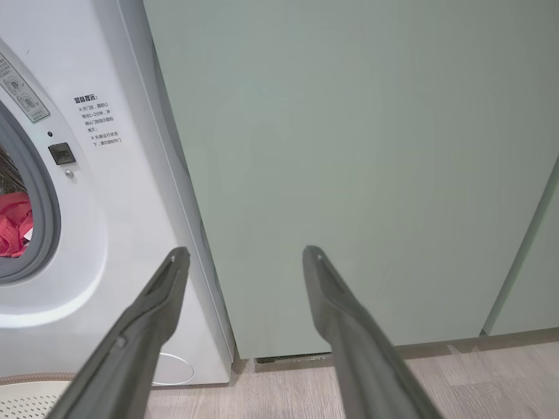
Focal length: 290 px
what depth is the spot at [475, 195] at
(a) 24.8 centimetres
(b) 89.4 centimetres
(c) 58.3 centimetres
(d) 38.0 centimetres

d

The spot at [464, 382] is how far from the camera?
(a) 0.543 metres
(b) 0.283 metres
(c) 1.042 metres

a

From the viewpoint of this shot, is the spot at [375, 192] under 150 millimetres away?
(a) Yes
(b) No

b

